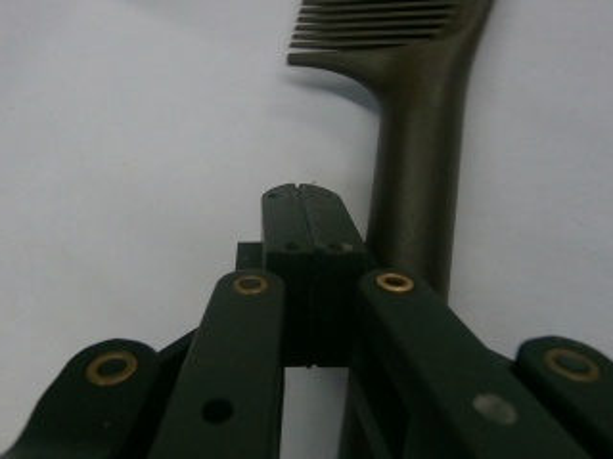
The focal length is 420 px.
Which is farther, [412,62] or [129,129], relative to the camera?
[129,129]

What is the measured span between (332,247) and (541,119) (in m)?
0.065

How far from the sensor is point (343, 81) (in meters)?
0.117

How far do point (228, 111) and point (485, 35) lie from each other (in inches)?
2.81

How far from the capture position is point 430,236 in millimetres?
96

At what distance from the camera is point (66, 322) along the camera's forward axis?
120 mm

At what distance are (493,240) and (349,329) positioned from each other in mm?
45

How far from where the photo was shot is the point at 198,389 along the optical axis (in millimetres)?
51

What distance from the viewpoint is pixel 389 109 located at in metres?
0.105

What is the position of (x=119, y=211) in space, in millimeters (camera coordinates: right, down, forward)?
(-57, -6, 123)

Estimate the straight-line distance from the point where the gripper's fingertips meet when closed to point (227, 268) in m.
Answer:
0.021

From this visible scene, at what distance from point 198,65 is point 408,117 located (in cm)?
6.7

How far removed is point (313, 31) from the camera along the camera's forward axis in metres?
0.119

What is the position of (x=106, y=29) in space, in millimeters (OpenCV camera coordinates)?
(-68, -68, 135)

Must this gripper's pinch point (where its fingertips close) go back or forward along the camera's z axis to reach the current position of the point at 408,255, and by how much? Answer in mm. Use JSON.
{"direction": "back", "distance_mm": 24}

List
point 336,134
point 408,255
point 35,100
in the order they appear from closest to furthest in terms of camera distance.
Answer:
point 408,255, point 336,134, point 35,100

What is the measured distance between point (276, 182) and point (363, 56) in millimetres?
40

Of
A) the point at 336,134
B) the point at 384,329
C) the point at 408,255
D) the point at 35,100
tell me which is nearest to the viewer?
the point at 384,329

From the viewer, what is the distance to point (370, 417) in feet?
0.236

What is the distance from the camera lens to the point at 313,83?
118 millimetres

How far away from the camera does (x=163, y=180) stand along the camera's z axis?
0.400 feet

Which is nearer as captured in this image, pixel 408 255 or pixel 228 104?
pixel 408 255

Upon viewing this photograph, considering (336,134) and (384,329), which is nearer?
(384,329)

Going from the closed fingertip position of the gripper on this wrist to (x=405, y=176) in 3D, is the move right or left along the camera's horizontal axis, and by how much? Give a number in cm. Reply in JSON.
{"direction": "right", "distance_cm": 2.5}

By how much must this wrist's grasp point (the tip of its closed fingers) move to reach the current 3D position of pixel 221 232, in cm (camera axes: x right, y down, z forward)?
(-2.2, -0.6, 0.3)

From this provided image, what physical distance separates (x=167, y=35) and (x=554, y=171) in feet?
0.383

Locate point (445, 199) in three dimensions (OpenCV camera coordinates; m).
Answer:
(0.032, -0.007, 0.100)
